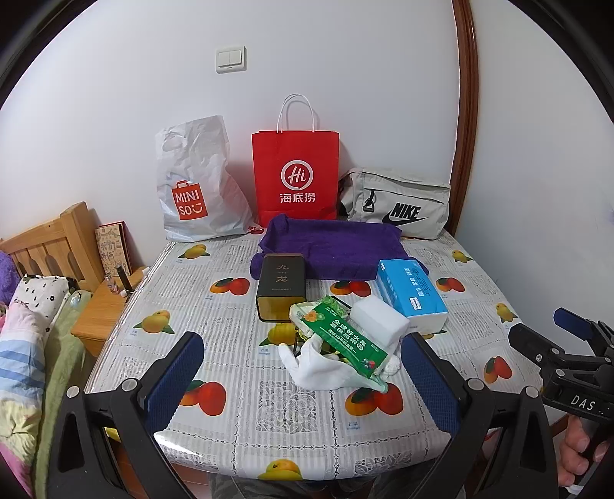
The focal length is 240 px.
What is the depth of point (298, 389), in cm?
29.3
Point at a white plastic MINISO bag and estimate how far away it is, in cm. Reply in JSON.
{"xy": [195, 184], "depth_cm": 48.8}
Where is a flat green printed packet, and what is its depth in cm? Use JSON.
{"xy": [341, 338], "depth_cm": 30.4}
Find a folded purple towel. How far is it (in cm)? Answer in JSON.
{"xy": [329, 245], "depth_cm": 59.5}
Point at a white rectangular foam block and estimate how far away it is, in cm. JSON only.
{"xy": [378, 324], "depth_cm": 31.3}
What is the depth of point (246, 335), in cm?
37.2
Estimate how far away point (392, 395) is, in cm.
28.0
